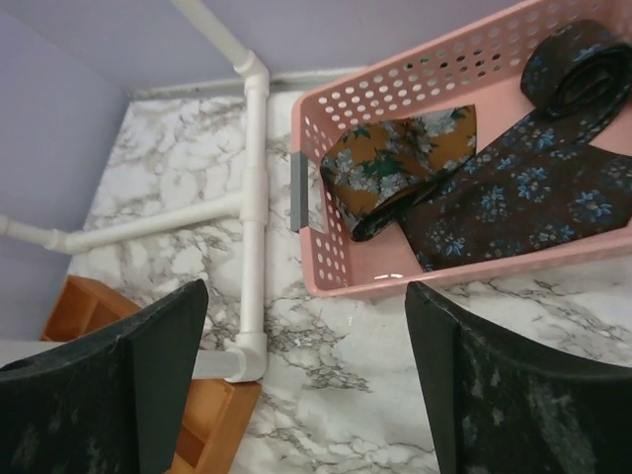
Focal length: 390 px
- Where along the depth axis is the spot at <68, 101>, counting from the camera?
a: 64.8cm b: 99.0cm
- a
- Is the spot at <333, 130> at less than 20cm from the camera?
a: Yes b: No
- b
- From the camera, how far is the spot at <477, 400>?
a: 8.1cm b: 2.6cm c: 4.6cm d: 1.5cm
- a
- Tell me how far into the scene the spot at <557, 348> sits, measured from the camera.
a: 66.3cm b: 14.0cm c: 30.5cm d: 144.3cm
- c
- Is the spot at <158, 74> more remote from the camera than the spot at <613, 165>?
a: Yes b: No
- a
- What's the range from the camera to the spot at <9, 171>?
a: 192.3cm b: 347.2cm c: 59.0cm d: 106.5cm
- c
- Length of the straight line joining the spot at <9, 171> and the spot at <158, 74>?
a: 43.1cm b: 27.4cm
- b
